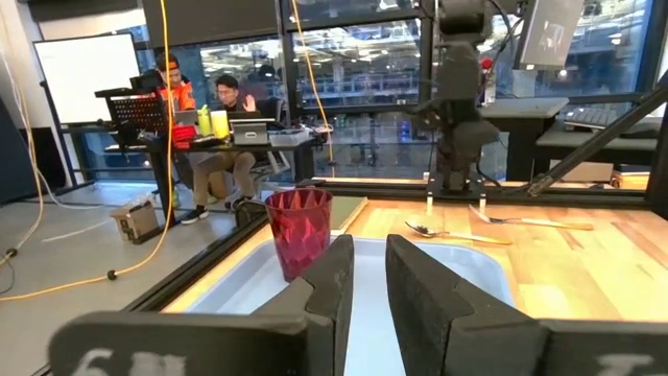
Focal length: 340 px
Q1. The cup at <299, 227> — depth? Tell me briefly.
A1. It's roughly 0.43 metres from the lens.

Q2. From where this photo was taken, how far away is the tray at <471, 263>? Tell me briefly.
A2. Approximately 0.47 metres.

Q3. Say the depth of pixel <302, 17>. Tell me briefly.
A3. About 3.35 metres from the camera.

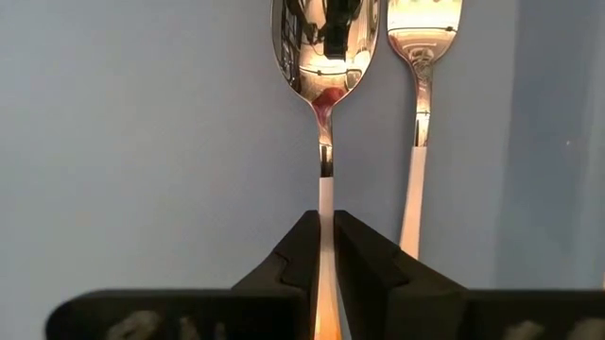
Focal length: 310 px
Q4. The fork at <420, 57> — depth? Tell me briefly.
A4. It's roughly 0.11 metres from the lens.

Q5. From where this photo was taken, how far away is pixel <574, 42>? Tell me briefly.
A5. Approximately 0.11 metres.

Q6. Say the depth of the spoon at <324, 85>. Tell me briefly.
A6. About 0.11 metres from the camera.

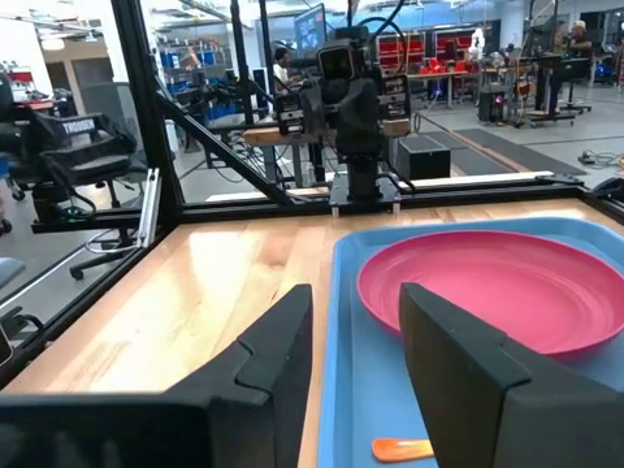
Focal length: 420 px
Q7. The plate at <494, 286> — depth? Tell me briefly.
A7. It's roughly 0.45 metres from the lens.

Q8. From where this photo was taken, how far away is pixel <544, 365>? Tell me briefly.
A8. Approximately 0.06 metres.

Q9. Say the depth of pixel <8, 390>. Tell me briefly.
A9. About 0.37 metres from the camera.

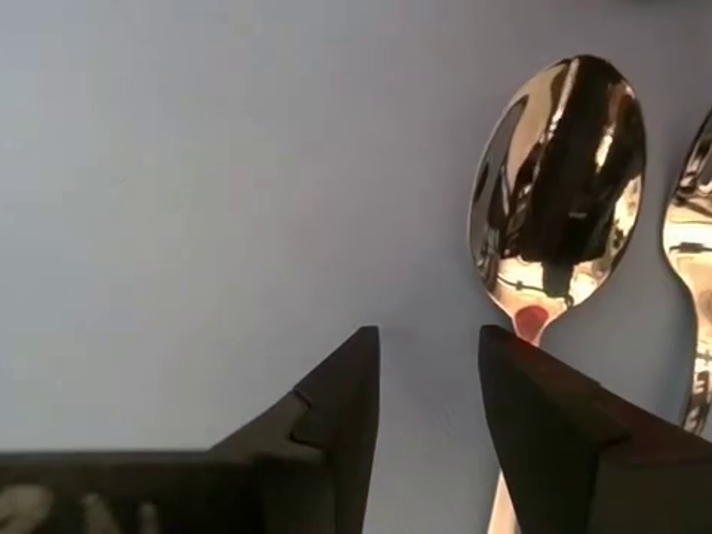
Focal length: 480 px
Q10. The spoon at <561, 178> — depth? Tell me briefly.
A10. It's roughly 0.10 metres from the lens.

Q11. From where this photo was taken, how far away is pixel <9, 238>? Tell me briefly.
A11. Approximately 0.13 metres.

Q12. Say the depth of pixel <629, 74>. Tell me briefly.
A12. About 0.10 metres from the camera.

